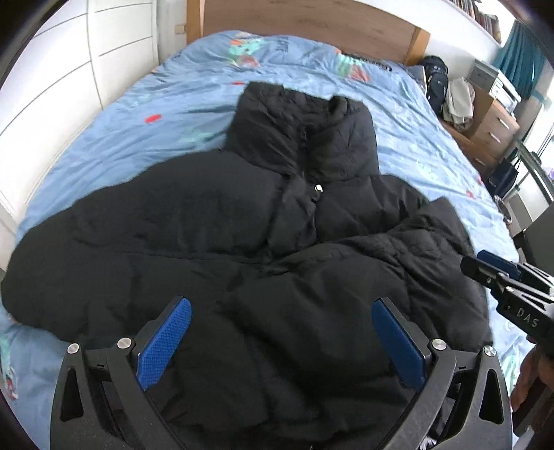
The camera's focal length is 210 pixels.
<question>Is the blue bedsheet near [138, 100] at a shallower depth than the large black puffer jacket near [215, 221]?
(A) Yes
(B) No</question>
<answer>(B) No</answer>
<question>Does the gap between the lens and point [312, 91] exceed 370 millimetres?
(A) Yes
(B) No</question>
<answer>(A) Yes</answer>
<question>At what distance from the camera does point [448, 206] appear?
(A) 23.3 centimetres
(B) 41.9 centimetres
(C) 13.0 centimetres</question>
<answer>(A) 23.3 centimetres</answer>
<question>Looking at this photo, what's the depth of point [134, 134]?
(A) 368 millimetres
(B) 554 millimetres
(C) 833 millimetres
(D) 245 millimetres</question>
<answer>(A) 368 millimetres</answer>
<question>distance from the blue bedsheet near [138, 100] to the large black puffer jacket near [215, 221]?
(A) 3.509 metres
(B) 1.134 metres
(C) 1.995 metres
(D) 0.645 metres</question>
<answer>(D) 0.645 metres</answer>
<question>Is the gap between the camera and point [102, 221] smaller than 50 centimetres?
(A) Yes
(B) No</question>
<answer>(A) Yes</answer>
